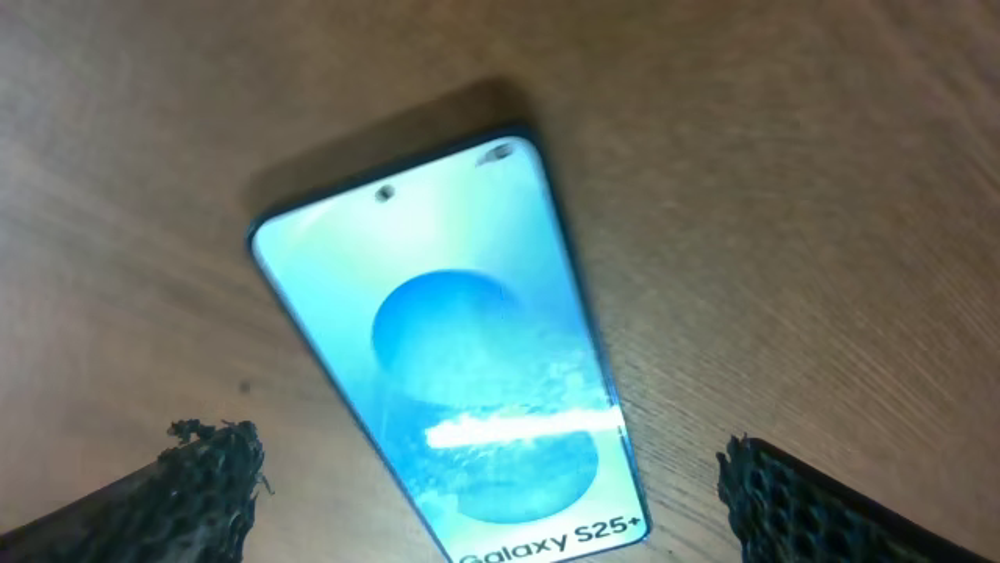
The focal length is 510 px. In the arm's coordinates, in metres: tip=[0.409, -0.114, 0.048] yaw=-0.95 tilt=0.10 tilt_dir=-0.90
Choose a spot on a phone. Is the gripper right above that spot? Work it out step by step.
Phone: pixel (414, 263)
Where the gripper would land: (481, 329)
Offset right in the picture ~ -0.016 m
Offset up in the picture ~ 0.020 m
Picture right, in the arm's axes = (cos(yaw), sin(yaw)) = (cos(-0.95), sin(-0.95)) = (0.582, -0.813)
Picture up, in the arm's axes = (-sin(yaw), cos(yaw)) = (0.813, 0.582)
Move = offset right * picture right + offset up * picture up = -0.016 * (0.582, -0.813) + 0.020 * (0.813, 0.582) = (0.007, 0.025) m
Target = tip + move = (0.409, -0.114) + (0.007, 0.025) = (0.416, -0.089) m
Distance to move = sqrt(0.007**2 + 0.025**2) = 0.026 m
Lined up (within 0.02 m)? 0.026 >= 0.02, so no
